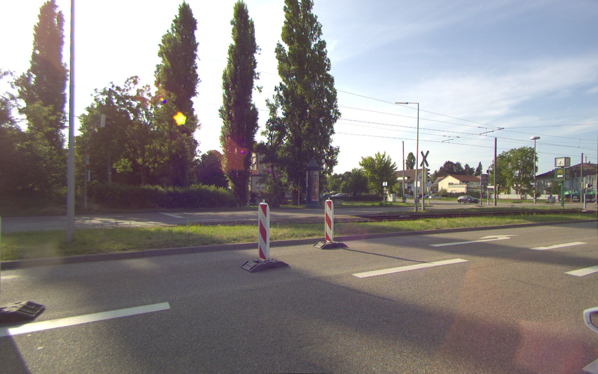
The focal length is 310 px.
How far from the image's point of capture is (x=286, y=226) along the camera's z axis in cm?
1003

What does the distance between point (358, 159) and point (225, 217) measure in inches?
2101

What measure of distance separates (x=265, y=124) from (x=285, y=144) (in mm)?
5554

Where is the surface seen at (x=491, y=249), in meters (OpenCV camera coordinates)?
(4.70, 1.43, 7.58)

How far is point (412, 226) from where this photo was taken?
35.5ft

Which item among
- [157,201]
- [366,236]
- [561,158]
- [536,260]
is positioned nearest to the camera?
[536,260]

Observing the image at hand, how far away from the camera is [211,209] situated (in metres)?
25.1

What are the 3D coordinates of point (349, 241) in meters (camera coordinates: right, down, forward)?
(1.34, 1.37, 8.46)

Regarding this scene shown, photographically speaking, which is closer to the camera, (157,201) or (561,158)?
(157,201)

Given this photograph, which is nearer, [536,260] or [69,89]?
[536,260]

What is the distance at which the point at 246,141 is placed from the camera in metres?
42.0

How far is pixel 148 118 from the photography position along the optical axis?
2378 cm

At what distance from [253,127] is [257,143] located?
13.0 feet

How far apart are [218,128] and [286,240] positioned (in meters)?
36.4

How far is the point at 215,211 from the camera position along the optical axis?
2272 centimetres

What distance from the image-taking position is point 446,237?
367 inches

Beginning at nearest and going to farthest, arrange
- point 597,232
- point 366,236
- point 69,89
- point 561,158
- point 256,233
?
point 256,233
point 69,89
point 366,236
point 597,232
point 561,158

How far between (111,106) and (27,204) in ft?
27.7

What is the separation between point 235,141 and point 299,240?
116 feet

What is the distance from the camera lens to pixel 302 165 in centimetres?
4032

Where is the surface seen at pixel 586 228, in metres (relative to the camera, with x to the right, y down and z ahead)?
(11.37, 1.51, 12.22)

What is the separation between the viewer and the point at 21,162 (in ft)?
69.7

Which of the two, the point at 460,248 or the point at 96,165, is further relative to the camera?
the point at 96,165
